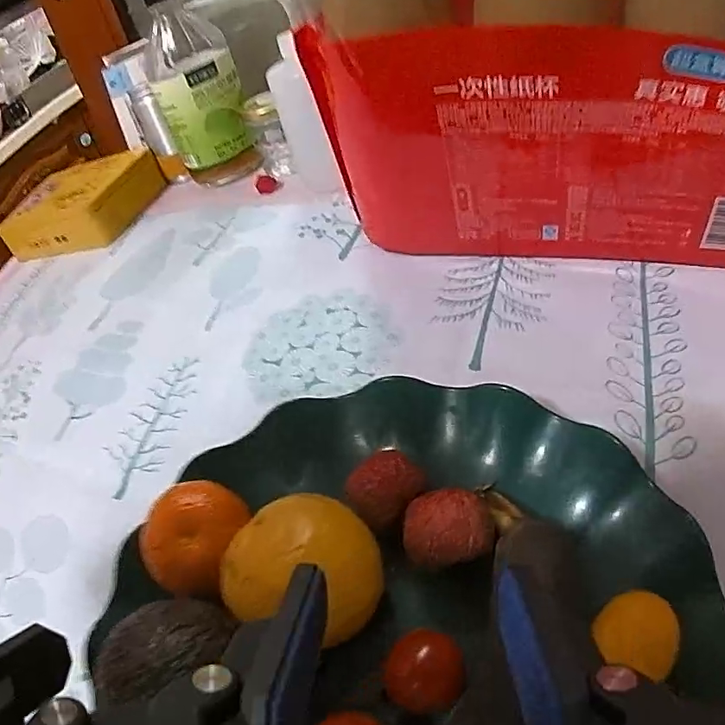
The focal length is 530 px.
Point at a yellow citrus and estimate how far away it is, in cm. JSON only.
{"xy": [296, 530], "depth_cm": 16.1}
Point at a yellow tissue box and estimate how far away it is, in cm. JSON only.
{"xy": [85, 206], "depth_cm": 35.9}
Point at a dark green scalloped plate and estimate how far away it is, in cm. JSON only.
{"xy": [647, 537], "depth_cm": 17.2}
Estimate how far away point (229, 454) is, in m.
0.217
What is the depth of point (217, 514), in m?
0.184
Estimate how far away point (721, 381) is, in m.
0.227
